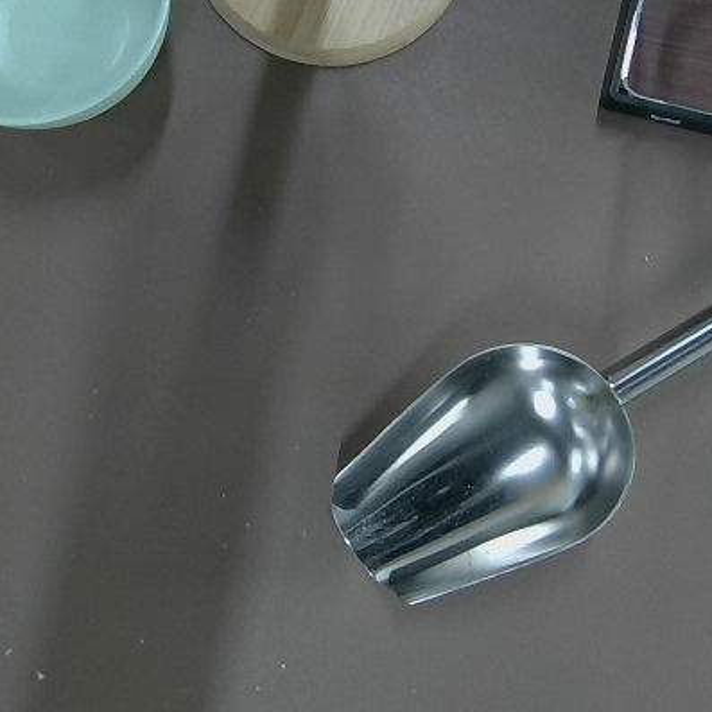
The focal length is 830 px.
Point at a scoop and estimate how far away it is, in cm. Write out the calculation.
Location: (504, 468)
Edges: (519, 344), (627, 487)
Size in pixels = sqrt((627 - 519)**2 + (487 - 344)**2) = 179 px
True size ~ 8.0 cm
Depth = focal length * true size / size in pixels = 830 * 8.0 / 179 = 37.1 cm
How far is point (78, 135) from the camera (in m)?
0.43
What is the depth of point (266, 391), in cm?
41.8
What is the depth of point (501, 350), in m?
0.39
